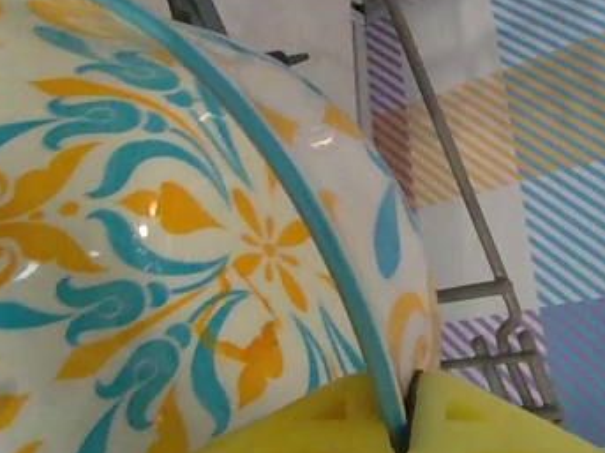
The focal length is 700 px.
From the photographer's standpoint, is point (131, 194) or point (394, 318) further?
point (131, 194)

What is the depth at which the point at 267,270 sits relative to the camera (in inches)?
6.23

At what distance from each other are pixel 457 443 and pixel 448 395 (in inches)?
0.45

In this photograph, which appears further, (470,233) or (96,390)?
(470,233)

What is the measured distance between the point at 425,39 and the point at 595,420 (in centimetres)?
31.1

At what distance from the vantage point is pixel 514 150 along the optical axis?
479mm

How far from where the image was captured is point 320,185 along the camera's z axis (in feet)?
0.273

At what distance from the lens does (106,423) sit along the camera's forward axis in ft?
0.544

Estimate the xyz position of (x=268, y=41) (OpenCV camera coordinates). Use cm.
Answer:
(-2.0, -11.5, 42.7)

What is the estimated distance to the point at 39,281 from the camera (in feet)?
0.537

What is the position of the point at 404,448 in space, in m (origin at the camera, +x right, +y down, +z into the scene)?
(0.011, 0.023, 0.075)

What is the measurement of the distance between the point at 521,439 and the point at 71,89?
4.10 inches

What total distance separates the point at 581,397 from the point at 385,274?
0.387 meters

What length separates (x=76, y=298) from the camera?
0.167 meters

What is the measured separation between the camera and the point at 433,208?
1.709 ft

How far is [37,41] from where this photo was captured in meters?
0.122

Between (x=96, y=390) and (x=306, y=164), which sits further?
(x=96, y=390)
